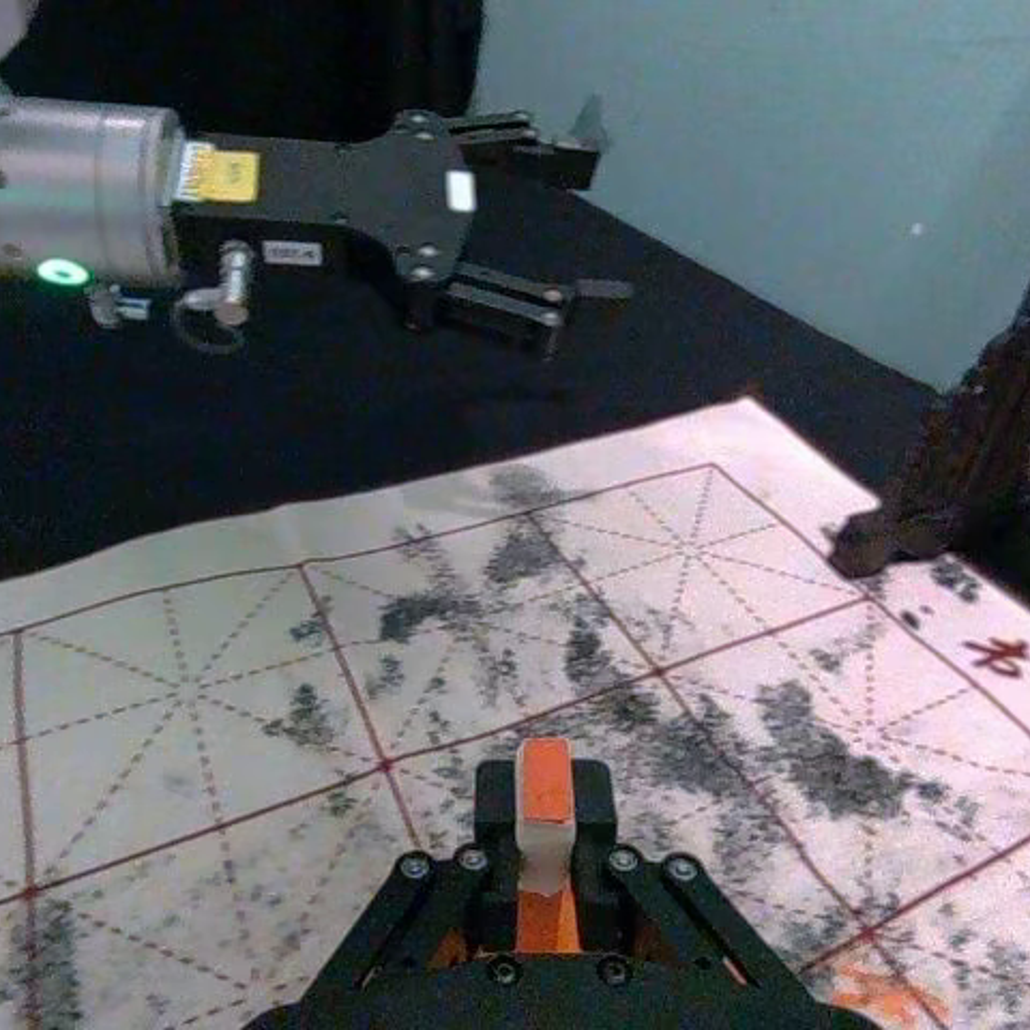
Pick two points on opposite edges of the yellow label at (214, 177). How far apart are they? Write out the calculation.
Real span: about 2.1 cm
Endpoints: (189, 177), (258, 177)
Span in the image = 258 - 189 = 69 px
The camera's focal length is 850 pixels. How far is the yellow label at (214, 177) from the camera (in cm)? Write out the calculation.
Distance = focal length * real span / span in the image = 850 * 2.1 / 69 = 25.9 cm
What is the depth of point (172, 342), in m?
0.461
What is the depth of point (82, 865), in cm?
22.6
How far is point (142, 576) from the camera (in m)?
0.315
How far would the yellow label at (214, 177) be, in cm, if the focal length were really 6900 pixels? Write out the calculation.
Distance = focal length * real span / span in the image = 6900 * 2.1 / 69 = 210.0 cm
